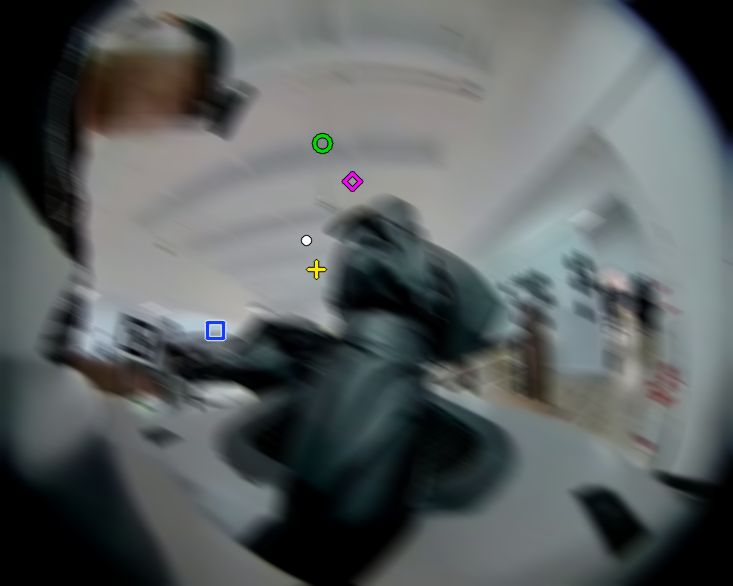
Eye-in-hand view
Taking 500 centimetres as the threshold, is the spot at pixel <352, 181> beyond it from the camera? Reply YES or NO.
NO
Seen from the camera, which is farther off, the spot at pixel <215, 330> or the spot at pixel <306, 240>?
the spot at pixel <215, 330>
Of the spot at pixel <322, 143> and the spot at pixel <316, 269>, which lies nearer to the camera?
the spot at pixel <322, 143>
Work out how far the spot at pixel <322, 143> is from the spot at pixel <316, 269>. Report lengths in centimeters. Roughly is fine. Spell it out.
three hundred thirty-seven centimetres
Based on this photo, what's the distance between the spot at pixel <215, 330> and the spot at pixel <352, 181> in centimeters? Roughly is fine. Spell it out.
five hundred ninety-three centimetres
